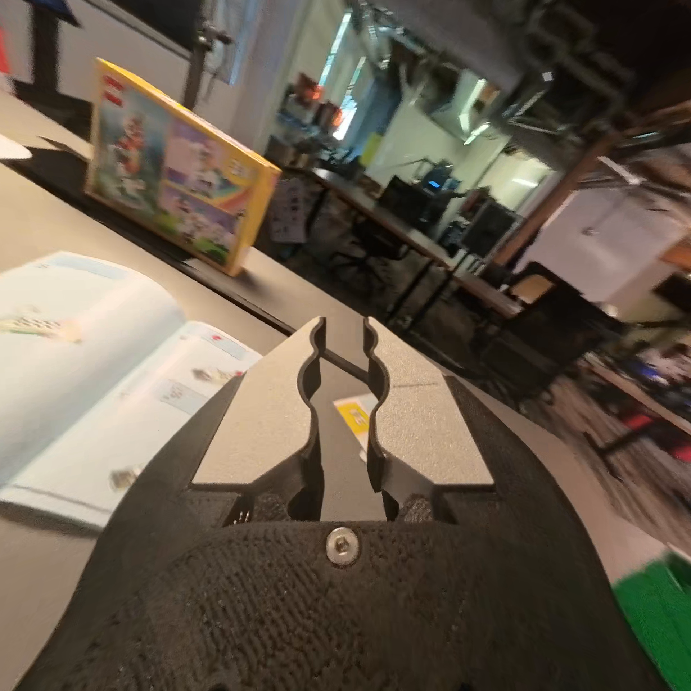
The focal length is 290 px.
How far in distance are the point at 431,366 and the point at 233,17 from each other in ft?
17.736

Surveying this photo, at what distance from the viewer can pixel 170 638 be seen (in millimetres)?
41

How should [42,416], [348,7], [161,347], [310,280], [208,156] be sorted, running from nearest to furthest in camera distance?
[42,416] < [161,347] < [208,156] < [310,280] < [348,7]

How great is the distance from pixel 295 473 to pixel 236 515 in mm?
15

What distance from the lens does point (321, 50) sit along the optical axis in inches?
185.07

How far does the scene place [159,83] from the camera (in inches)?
118.62

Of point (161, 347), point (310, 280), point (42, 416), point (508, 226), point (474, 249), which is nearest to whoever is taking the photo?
point (42, 416)

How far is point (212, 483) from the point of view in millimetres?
64

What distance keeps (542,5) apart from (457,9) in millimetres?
1165

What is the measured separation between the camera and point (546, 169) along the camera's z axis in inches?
193.21

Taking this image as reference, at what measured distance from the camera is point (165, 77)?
9.892 ft

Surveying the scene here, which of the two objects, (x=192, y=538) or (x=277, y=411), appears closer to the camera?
(x=192, y=538)

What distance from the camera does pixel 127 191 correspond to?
347 millimetres

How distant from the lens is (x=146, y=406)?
0.198m

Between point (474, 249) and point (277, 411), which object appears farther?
point (474, 249)

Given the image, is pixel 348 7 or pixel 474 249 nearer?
pixel 474 249

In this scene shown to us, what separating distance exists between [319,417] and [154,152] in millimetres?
343

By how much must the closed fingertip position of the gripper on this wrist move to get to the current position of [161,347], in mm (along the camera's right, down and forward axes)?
(-152, 15, 87)

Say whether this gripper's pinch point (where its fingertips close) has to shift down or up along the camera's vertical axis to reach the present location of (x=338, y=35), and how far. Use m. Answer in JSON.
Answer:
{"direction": "up", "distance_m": 5.132}

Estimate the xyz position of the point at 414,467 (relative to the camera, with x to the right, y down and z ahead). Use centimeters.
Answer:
(1.6, 2.8, 6.7)

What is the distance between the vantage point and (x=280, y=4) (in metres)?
3.672

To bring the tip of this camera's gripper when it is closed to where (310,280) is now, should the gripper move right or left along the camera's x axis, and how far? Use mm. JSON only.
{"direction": "left", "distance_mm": 283}

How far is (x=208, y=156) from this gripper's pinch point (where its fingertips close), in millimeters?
294

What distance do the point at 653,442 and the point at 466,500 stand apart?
6.432m

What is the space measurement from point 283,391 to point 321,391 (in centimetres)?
22.1

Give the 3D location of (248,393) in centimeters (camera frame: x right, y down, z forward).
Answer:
(-2.9, 1.5, 8.8)

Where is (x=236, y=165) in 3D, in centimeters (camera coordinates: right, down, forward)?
(-11.9, -19.7, 31.7)
